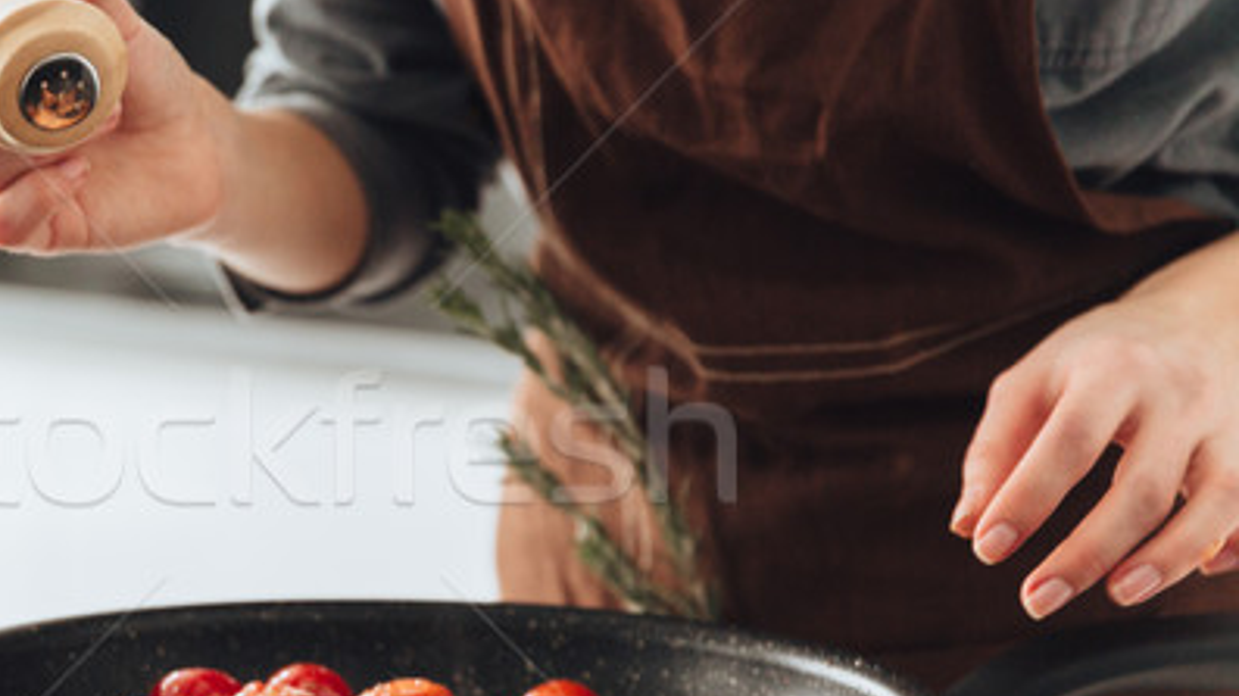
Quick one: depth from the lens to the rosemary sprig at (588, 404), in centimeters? approximately 124.6 centimeters
